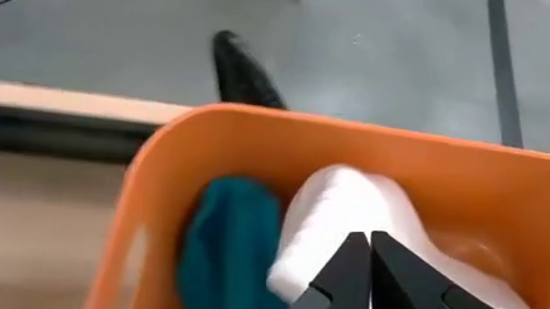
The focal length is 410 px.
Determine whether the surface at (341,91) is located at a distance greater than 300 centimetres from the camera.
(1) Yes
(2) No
2
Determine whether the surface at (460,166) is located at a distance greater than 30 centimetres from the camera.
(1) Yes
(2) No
2
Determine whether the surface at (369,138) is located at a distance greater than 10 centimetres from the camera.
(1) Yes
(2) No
1
